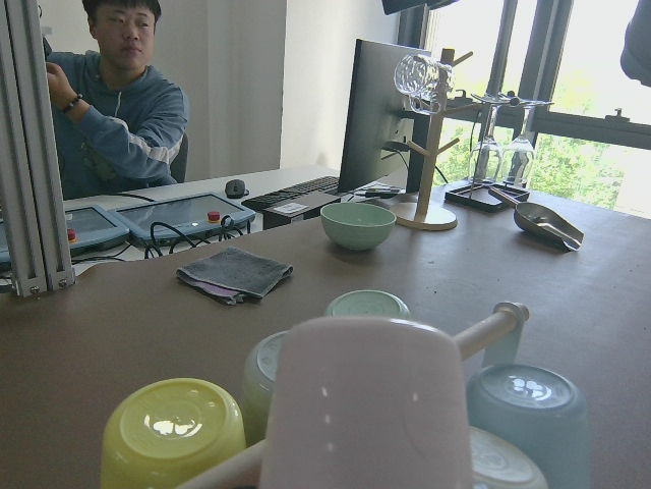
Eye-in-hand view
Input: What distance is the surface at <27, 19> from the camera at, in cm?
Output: 50.5cm
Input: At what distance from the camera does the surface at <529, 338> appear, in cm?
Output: 58.9cm
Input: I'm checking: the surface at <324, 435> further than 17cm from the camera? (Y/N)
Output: N
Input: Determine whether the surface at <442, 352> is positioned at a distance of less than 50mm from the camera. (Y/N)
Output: N
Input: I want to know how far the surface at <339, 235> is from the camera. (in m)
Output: 0.800m
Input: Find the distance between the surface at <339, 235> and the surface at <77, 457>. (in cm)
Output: 51.5cm
